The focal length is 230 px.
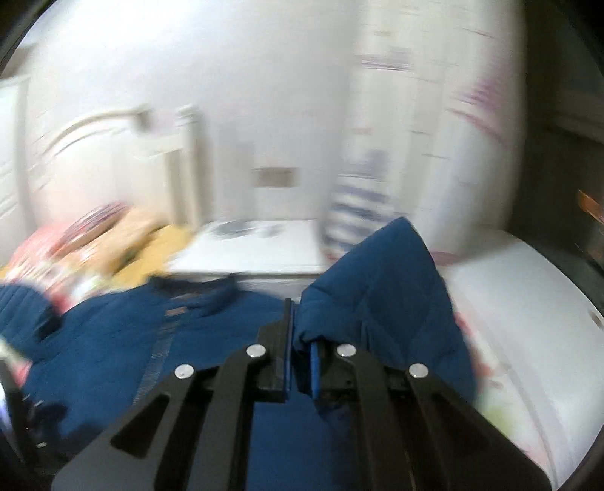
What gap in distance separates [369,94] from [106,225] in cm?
113.5

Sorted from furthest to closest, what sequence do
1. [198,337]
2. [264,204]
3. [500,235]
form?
[264,204]
[500,235]
[198,337]

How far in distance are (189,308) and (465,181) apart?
1.505ft

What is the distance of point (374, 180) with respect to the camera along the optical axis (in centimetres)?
69.0

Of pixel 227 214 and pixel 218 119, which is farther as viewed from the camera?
pixel 227 214

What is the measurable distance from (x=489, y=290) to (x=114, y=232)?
47.53 inches

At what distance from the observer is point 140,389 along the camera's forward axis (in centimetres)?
19.2

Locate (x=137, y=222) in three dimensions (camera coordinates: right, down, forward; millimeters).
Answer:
(-738, -114, 852)

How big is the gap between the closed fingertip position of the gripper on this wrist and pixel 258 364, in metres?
0.06

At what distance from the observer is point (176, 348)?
0.848ft

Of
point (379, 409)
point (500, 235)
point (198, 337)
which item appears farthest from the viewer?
point (500, 235)

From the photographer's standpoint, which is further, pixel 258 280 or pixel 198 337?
pixel 258 280

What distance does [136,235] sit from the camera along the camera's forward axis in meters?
0.80

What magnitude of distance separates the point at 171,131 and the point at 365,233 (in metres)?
0.96

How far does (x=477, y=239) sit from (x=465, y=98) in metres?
0.35

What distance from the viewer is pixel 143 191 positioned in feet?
3.17

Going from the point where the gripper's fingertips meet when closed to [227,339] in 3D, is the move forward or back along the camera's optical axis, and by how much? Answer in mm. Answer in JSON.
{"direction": "forward", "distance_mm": 149}

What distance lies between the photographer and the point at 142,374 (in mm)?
211

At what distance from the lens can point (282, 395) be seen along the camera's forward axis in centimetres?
6.7

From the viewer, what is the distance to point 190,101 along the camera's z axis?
0.81 metres

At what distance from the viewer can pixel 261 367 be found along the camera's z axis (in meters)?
0.08

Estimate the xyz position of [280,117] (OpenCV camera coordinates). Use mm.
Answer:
(-89, -551, 874)

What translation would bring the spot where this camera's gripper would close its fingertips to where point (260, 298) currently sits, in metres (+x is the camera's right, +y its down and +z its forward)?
(-0.064, 0.041, 0.220)

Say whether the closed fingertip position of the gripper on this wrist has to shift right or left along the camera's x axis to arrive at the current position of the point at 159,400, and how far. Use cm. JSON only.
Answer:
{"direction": "left", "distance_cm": 4.7}

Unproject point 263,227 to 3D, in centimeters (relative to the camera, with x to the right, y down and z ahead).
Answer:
(-16.3, -8.7, 99.3)

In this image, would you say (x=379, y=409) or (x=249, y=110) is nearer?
(x=379, y=409)

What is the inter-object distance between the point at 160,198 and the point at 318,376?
1.20m
